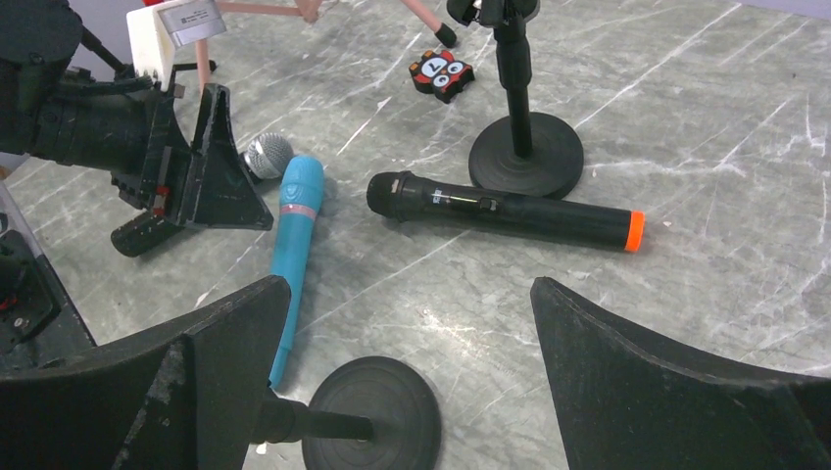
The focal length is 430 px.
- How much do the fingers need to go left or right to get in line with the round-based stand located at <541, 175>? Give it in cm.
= right 11.4
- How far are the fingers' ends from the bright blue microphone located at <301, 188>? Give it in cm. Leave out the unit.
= 31.5
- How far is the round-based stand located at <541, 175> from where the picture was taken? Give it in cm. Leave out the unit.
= 39.1
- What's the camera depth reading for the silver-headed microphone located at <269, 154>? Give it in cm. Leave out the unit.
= 46.7
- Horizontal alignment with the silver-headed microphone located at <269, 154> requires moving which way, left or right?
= left
